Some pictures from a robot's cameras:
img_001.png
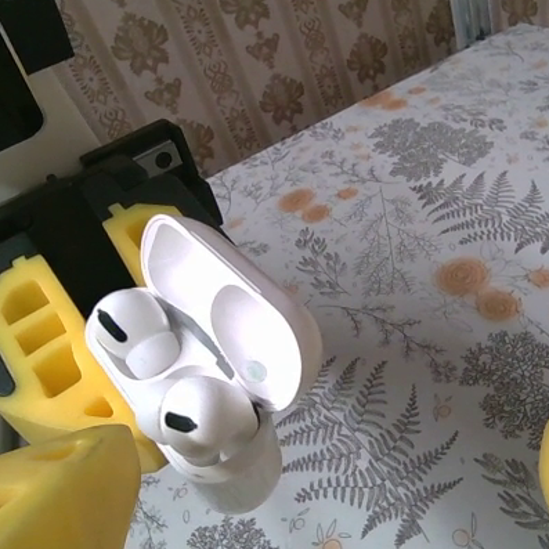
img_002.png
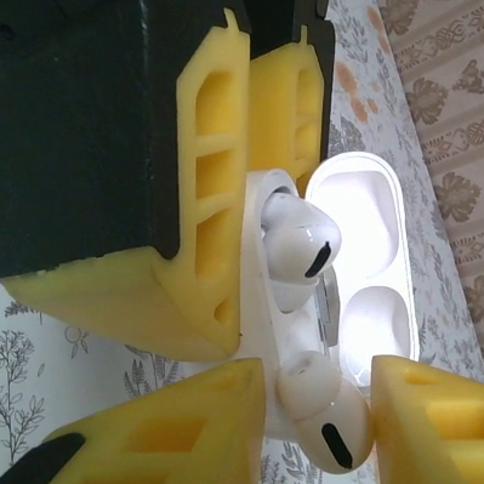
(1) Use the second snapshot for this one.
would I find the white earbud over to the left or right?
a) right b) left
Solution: a
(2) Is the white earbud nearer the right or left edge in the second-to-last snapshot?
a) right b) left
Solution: b
